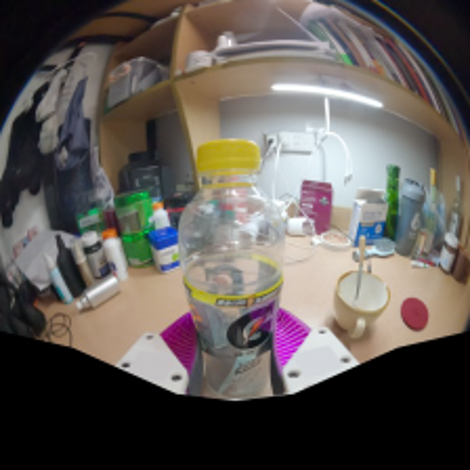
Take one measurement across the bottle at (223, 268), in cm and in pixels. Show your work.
True span ≈ 4.8 cm
Edge pixels: (183, 268), (282, 268)
Span in the image = 282 - 183 = 99 px
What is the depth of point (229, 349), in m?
0.090
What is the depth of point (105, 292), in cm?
27.6
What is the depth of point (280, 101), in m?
0.582
